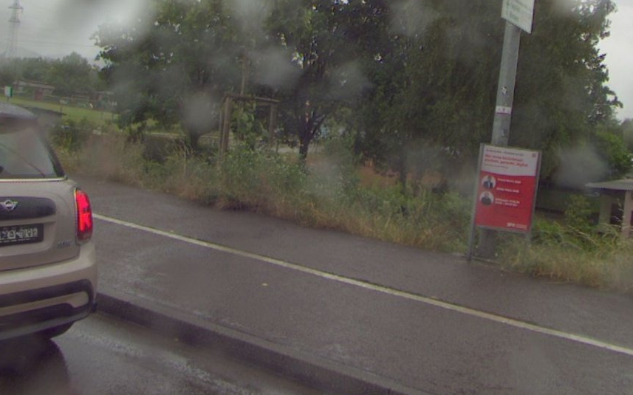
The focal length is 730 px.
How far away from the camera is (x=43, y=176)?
385 cm

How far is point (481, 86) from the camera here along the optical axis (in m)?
32.4

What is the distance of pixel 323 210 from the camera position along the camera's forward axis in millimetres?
9322

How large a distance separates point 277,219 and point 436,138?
1061 inches

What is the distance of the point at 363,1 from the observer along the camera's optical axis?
4394cm

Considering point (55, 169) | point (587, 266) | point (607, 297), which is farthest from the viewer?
point (587, 266)

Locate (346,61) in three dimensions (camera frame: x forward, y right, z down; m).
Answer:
(43.13, 1.81, -7.82)

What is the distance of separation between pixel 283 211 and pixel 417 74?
29.3 meters

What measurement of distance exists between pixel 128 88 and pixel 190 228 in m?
35.1

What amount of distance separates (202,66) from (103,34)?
9.62 m

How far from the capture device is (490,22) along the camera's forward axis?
3420cm

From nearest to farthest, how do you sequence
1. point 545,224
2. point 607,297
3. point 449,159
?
point 607,297 → point 545,224 → point 449,159

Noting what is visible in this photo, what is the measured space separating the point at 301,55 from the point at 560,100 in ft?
45.7

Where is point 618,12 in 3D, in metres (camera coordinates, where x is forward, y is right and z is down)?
(33.14, 13.74, -8.10)

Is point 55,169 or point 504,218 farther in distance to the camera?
point 504,218

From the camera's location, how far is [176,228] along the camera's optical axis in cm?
786

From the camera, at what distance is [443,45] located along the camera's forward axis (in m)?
32.1

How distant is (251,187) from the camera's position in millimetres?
9581

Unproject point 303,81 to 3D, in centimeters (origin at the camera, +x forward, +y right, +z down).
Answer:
(4232, -74, -654)

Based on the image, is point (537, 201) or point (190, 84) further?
point (190, 84)

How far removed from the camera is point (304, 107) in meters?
42.6

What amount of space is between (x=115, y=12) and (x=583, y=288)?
134 feet

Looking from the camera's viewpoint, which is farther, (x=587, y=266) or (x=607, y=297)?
(x=587, y=266)
